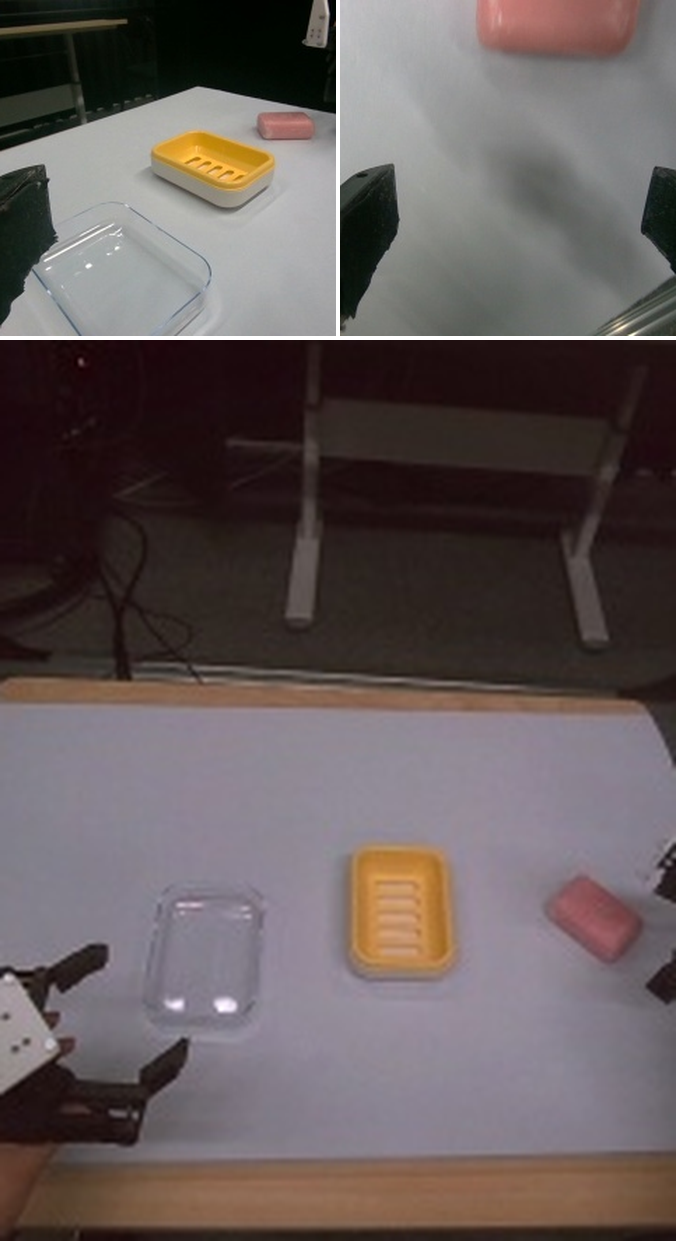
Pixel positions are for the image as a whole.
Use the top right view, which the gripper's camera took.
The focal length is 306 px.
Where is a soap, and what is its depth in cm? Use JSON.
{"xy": [557, 24], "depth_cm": 9.6}
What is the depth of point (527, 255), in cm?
15.6
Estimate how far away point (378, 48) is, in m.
0.131
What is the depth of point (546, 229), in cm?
15.1
